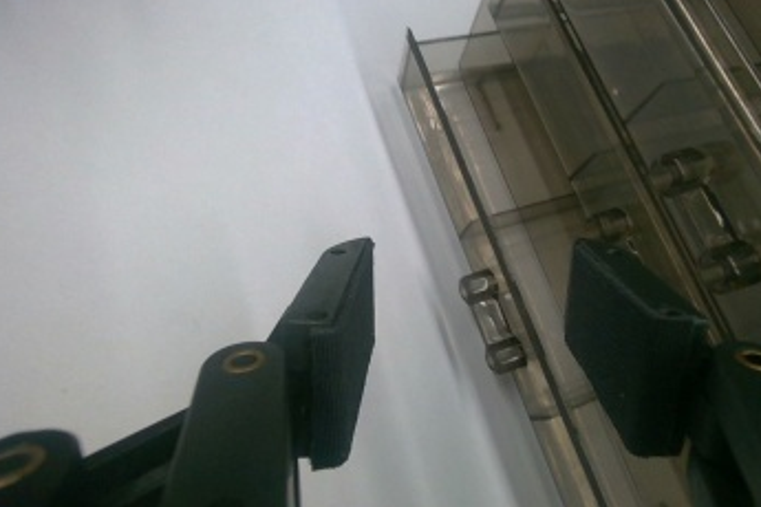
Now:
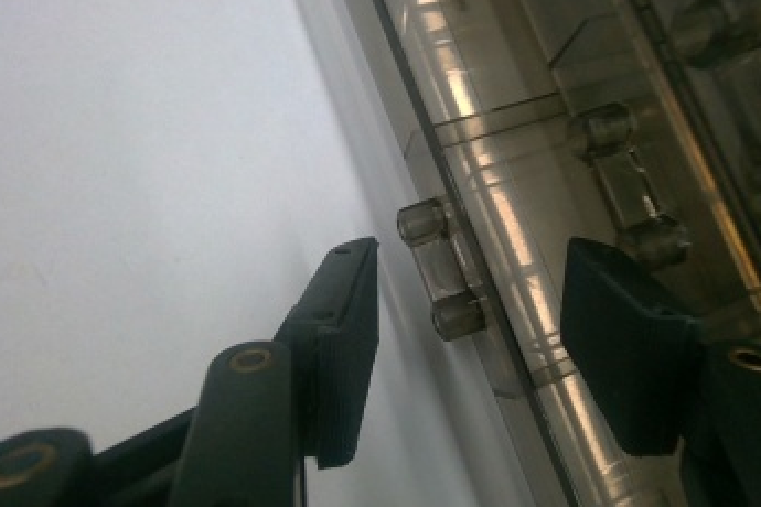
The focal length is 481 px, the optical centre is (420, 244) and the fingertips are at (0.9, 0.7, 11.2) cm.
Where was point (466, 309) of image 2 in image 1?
[512, 351]
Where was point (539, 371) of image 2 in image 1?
[573, 396]
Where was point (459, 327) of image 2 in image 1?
[507, 364]
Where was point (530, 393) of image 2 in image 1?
[564, 413]
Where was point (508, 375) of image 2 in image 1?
[545, 400]
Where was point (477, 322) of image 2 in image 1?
[520, 361]
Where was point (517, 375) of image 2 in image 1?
[553, 400]
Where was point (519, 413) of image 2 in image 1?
[553, 431]
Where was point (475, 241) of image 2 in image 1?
[519, 298]
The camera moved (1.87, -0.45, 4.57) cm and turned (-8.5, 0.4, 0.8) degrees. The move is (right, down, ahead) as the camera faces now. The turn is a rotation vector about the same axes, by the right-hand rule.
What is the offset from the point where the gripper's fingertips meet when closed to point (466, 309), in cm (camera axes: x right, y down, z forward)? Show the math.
Match in image 1: (512, 351)
Lens distortion: small
Without the rotation = (512, 351) rotated by (8.5, -0.4, -0.8) degrees = (508, 277)
Parallax in x = 508 - 466 = 42 px
Pixels from centre = 508 - 420 = 88 px
Depth = (focal length · move right - pixels from centre · move ahead) / parallax = (481 · 1.87 - 88 · 4.57) / 42 = (899.47 - 402.16) / 42 = 497.31 / 42 = 11.8 cm
Right of the camera = (x - centre x) · depth / focal length = (466 - 420) · 11.8 / 481 = 1.1 cm
Down from the camera = (y - centre y) · depth / focal length = (309 - 244) · 11.8 / 481 = 1.6 cm
From the fingertips = (right, down, depth) - fingertips = (1.1, 1.6, 11.8) - (0.9, 0.7, 11.2) = (0.2, 0.9, 0.6) cm
Between the fingers? maybe
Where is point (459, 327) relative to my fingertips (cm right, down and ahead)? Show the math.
Match in image 1: (507, 364)
Lens distortion: small
Without the rotation = (507, 364) rotated by (8.5, -0.4, -0.8) degrees = (503, 289)
Parallax in x = 503 - 459 = 44 px
Pixels from centre = 503 - 420 = 83 px
Depth = (focal length · move right - pixels from centre · move ahead) / parallax = (481 · 1.87 - 83 · 4.57) / 44 = (899.47 - 379.31) / 44 = 520.16 / 44 = 11.8 cm
Right of the camera = (x - centre x) · depth / focal length = (459 - 420) · 11.8 / 481 = 1.0 cm
Down from the camera = (y - centre y) · depth / focal length = (327 - 244) · 11.8 / 481 = 2.0 cm
From the fingertips = (right, down, depth) - fingertips = (1.0, 2.0, 11.8) - (0.9, 0.7, 11.2) = (0.1, 1.3, 0.6) cm
Between the fingers? maybe
